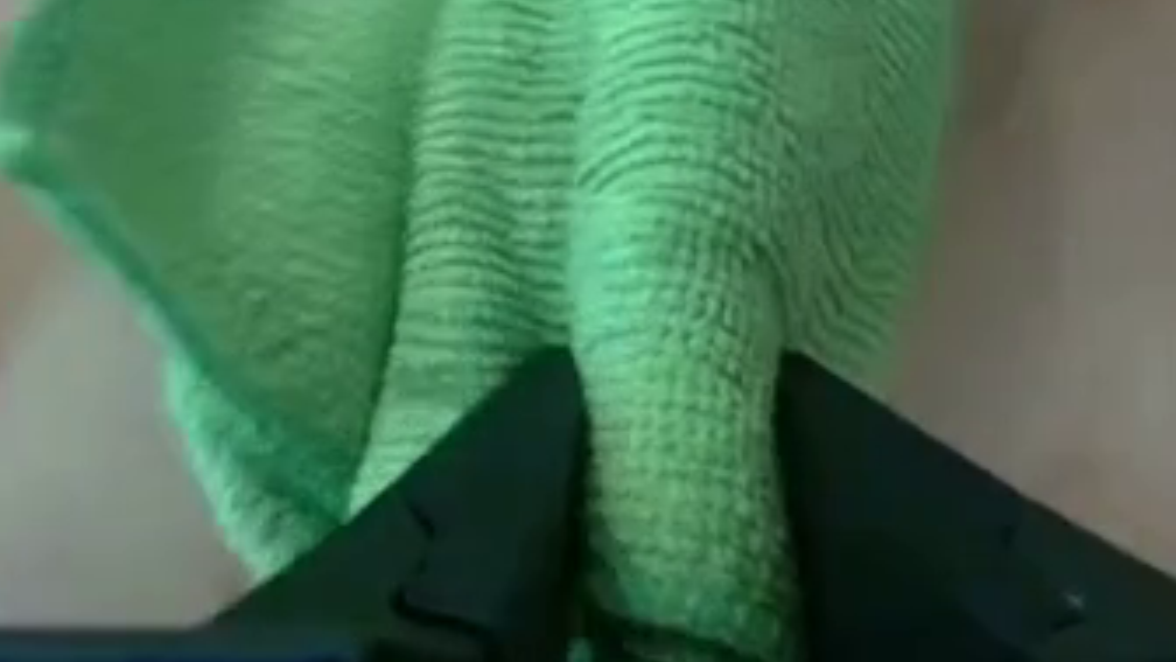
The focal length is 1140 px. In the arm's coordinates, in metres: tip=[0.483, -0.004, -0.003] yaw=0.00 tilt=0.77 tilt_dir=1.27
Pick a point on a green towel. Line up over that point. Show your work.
Green towel: at (470, 92)
Where the gripper would land: (688, 410)
Gap right in the image ≈ -0.023 m
Gap up in the image ≈ 0.031 m
Image right, in the arm's axes = (cos(yaw), sin(yaw)) = (cos(0.00), sin(0.00)) = (1.000, 0.000)
Image up, in the arm's axes = (-sin(yaw), cos(yaw)) = (0.000, 1.000)
Move = gap right × image right + gap up × image up = -0.023 × (1.000, 0.000) + 0.031 × (0.000, 1.000) = (-0.023, 0.031) m
Target = tip + move = (0.483, -0.004) + (-0.023, 0.031) = (0.460, 0.027) m
Distance to move = √((-0.023)² + 0.031²) = 0.039 m
Lined up before the move (within 0.02 m)? 0.039 ≥ 0.02, so no
